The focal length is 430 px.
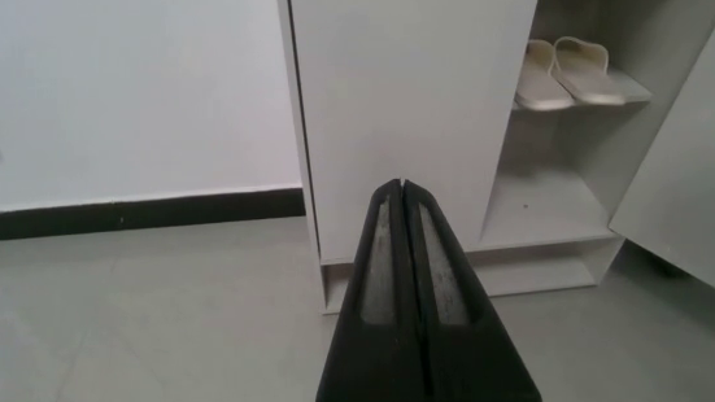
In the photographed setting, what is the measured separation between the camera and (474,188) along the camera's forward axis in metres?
0.573

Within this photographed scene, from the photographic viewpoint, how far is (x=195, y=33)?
26.45 inches

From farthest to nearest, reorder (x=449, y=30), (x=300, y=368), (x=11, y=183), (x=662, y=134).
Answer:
(x=11, y=183) → (x=300, y=368) → (x=662, y=134) → (x=449, y=30)

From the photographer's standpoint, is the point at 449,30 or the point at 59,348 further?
the point at 59,348

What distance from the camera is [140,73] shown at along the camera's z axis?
70.4cm

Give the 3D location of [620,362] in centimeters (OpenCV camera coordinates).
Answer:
(43.0, 26.4, 67.6)

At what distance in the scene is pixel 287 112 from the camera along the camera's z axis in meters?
0.770

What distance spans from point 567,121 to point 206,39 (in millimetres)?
659

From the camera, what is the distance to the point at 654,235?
2.039ft

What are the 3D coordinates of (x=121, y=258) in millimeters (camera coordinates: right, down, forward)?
(-461, 113, 839)

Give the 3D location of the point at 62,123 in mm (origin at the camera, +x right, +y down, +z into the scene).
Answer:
(-507, -133, 747)

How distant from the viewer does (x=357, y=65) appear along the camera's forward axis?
17.24 inches

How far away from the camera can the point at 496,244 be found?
665mm

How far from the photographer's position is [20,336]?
2.395 feet

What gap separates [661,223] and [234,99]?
0.701 meters

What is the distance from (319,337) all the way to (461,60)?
0.487 metres

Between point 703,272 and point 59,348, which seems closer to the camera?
point 703,272

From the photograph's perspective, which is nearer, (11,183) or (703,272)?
(703,272)

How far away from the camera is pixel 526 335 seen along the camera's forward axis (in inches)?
28.03

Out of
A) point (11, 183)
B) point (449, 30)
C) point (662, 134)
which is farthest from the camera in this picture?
point (11, 183)

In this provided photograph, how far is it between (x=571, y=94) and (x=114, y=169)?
0.790 meters

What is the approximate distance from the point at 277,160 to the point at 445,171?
15.59 inches

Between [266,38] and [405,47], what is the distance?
0.336m
